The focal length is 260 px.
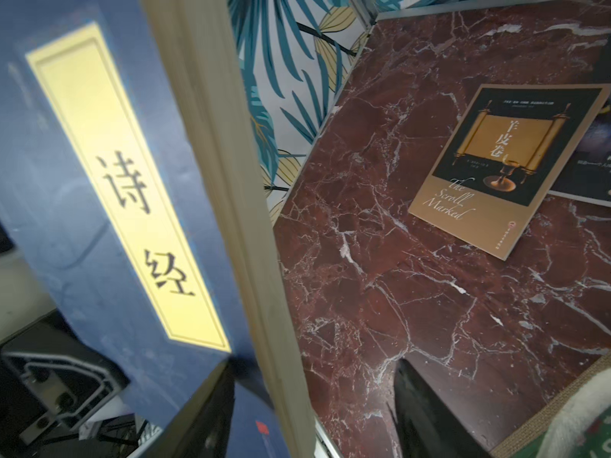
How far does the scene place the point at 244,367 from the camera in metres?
0.09

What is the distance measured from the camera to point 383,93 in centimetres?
52.2

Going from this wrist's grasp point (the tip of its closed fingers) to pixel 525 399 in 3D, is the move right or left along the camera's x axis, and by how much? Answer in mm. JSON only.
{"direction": "right", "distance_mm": 245}

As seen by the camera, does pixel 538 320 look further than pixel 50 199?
Yes

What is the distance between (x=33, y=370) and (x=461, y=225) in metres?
0.43

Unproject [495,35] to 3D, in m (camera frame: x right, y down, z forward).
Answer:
(0.305, -0.288, 0.400)

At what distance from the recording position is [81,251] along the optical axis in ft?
0.32

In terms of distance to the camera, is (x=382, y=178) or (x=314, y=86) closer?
(x=382, y=178)

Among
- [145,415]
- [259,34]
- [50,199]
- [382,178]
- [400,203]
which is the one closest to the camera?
[50,199]

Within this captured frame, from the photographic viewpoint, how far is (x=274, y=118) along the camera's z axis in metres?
0.61

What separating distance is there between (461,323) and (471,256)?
86 mm

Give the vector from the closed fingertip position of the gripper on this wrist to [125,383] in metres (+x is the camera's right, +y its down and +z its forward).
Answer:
(-0.098, 0.027, 0.043)

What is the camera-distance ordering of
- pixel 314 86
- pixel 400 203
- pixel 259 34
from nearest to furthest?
pixel 400 203, pixel 259 34, pixel 314 86

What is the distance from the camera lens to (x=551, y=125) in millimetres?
304

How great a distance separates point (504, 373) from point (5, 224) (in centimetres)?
44.1

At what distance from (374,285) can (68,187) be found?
1.371 ft

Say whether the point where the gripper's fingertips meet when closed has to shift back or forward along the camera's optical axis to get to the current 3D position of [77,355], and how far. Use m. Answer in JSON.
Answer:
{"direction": "forward", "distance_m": 0.044}

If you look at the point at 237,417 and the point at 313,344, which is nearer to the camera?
the point at 237,417

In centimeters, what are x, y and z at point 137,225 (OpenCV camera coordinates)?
(-5.1, -0.1, 8.0)

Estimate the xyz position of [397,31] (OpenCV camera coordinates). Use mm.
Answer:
(195, -392, 536)

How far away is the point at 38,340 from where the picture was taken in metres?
0.15

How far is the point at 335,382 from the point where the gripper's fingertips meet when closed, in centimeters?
40.5

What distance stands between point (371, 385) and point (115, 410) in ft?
1.14

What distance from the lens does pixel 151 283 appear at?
91 millimetres

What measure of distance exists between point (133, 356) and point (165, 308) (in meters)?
0.05

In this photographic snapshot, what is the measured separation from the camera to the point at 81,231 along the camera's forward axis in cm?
9.1

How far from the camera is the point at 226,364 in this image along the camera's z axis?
9.1 cm
